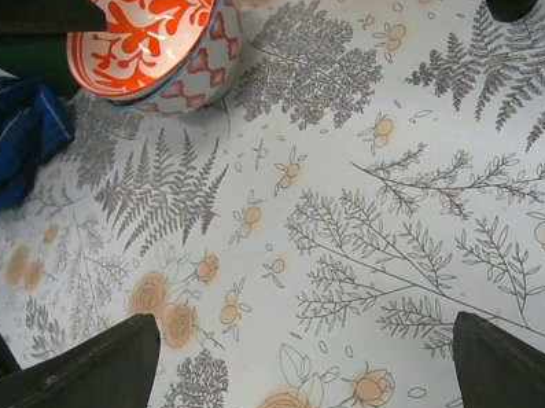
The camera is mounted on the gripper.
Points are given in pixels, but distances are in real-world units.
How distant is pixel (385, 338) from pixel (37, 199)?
They're about 41.1 centimeters apart.

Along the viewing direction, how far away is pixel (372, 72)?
I'd estimate 30.6 centimeters.

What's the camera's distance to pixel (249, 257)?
I'd estimate 31.4 centimeters.

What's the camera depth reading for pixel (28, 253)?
I'd say 50.6 centimeters.

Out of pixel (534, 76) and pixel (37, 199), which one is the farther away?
The more distant is pixel (37, 199).

